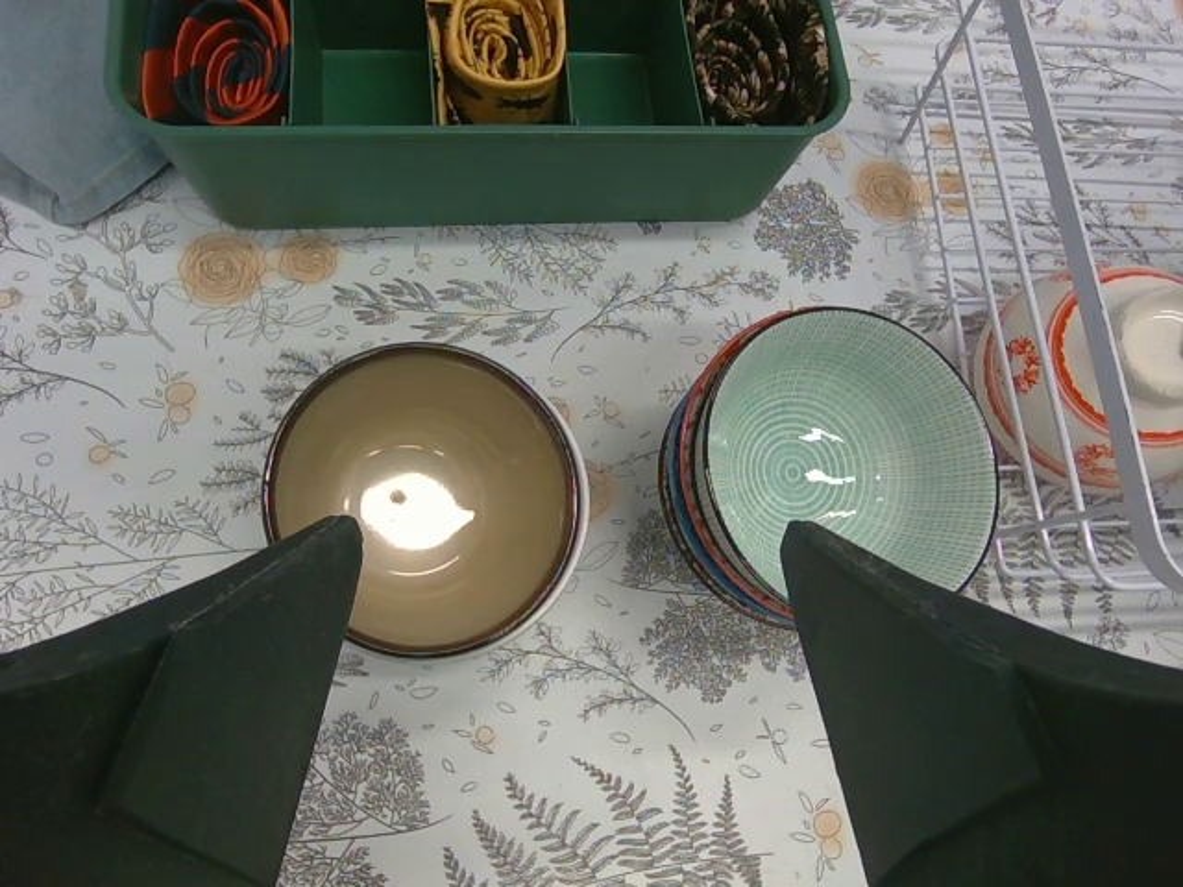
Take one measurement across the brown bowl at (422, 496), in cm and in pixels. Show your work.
Physical span ~ 11.4 cm
Edge pixels: (326, 371), (533, 622)
Apparent span = sqrt((533 - 326)**2 + (622 - 371)**2) = 325 px
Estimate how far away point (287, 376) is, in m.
0.338
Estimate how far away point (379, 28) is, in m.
0.374
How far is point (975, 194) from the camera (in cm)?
41.6
